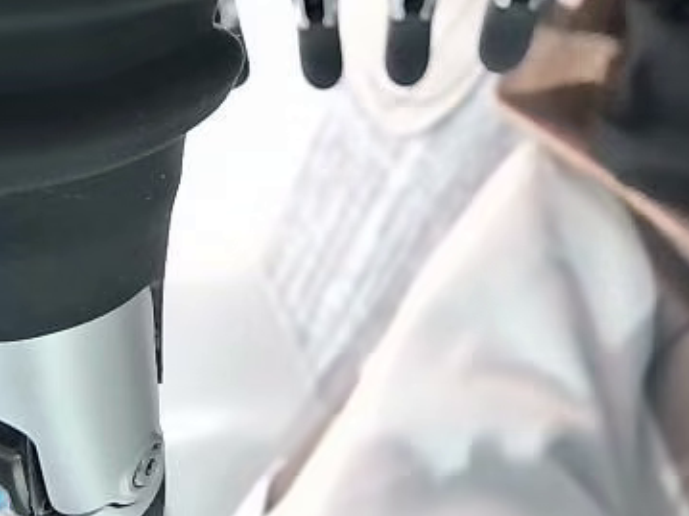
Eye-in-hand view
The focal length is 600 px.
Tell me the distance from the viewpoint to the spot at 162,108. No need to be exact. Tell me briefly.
Close to 58 mm.

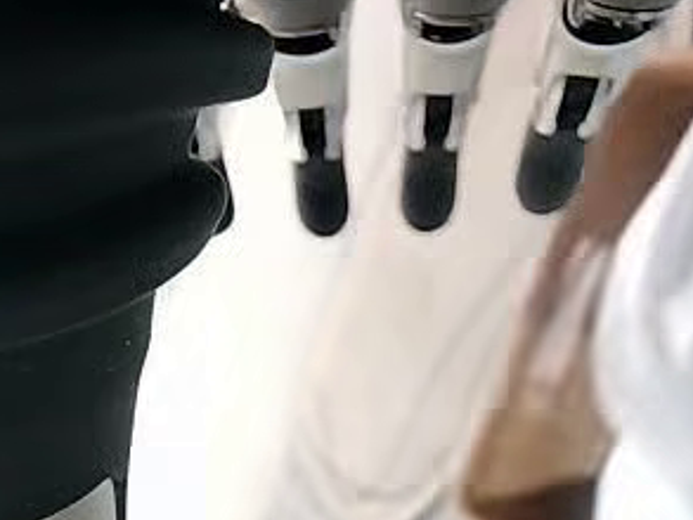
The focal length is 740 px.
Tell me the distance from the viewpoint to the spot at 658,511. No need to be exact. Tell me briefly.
Close to 309 mm.

